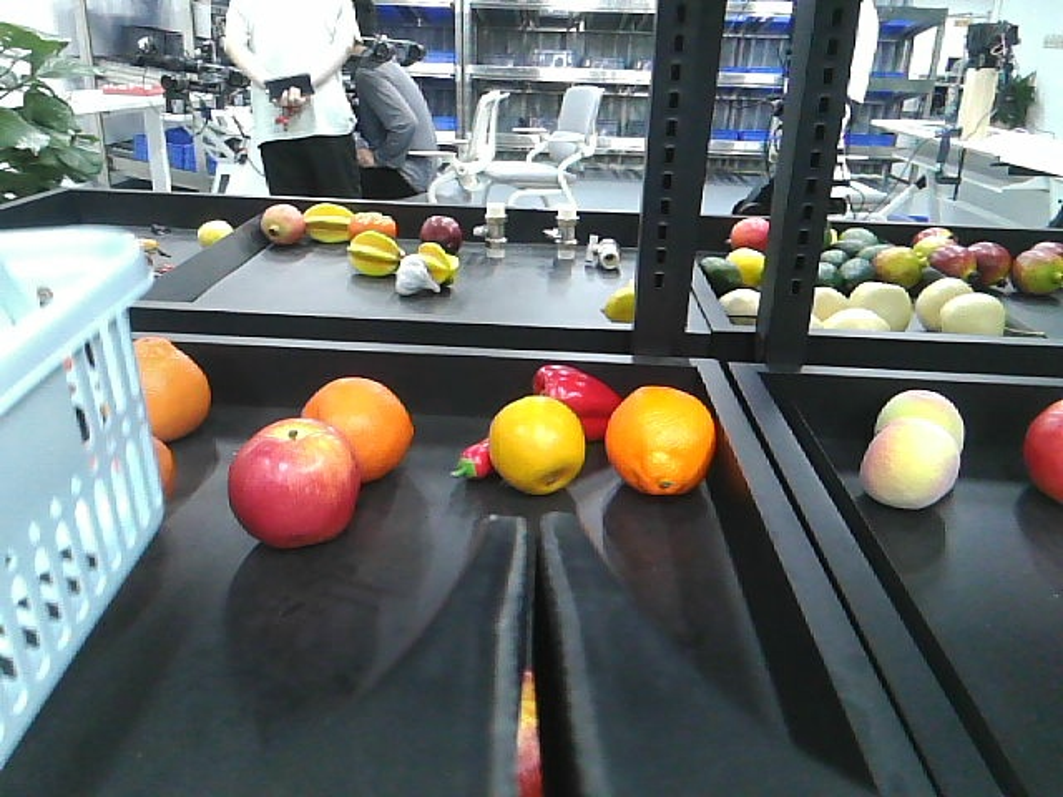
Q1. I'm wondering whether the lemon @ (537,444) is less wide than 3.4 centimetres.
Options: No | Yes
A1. No

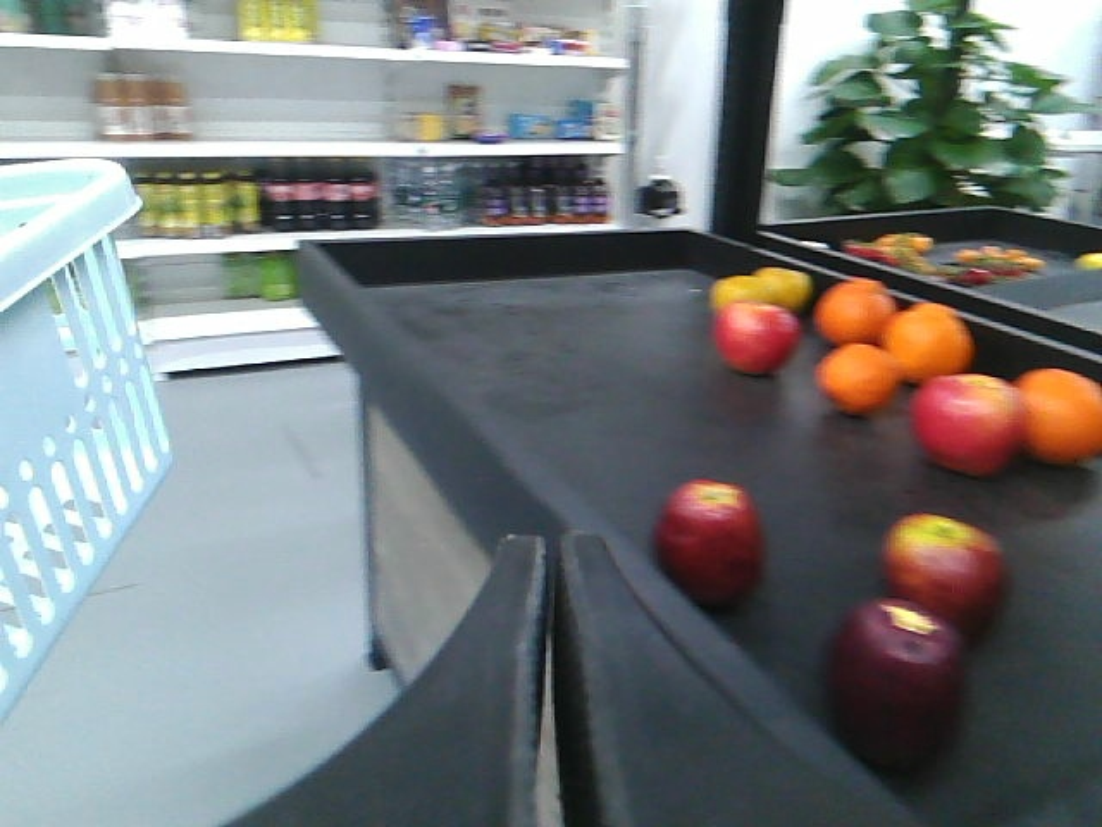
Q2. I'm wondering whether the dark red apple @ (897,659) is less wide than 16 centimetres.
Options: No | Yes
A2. Yes

